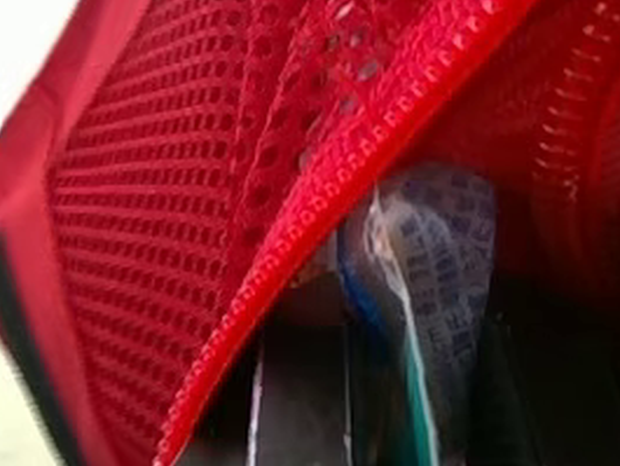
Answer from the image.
Estimate depth: the teal-and-white packet near <417, 460>. Measure in meters. Leave out the unit.
Answer: 0.069
Check: the point at <263, 396> nearer than 0.027 metres to camera? (Y/N)
Answer: N
If you measured straight from the teal-and-white packet near <417, 460> to the point at <263, 396> with a ruler, what would you get (meters)? Leave out the unit.
Answer: 0.013
In this picture, how far from the camera is the point at <583, 237> (meters)? Leave out the unit.
Answer: 0.080
Camera-to-point at <62, 190> range (meters)? Leave out the unit.
Answer: 0.182
From this vantage point, how far off is the point at <553, 385> (meters)? Leave out the unit.
Answer: 0.067
Which is further off, the point at <239, 317> or the point at <101, 136>?
Answer: point at <101, 136>
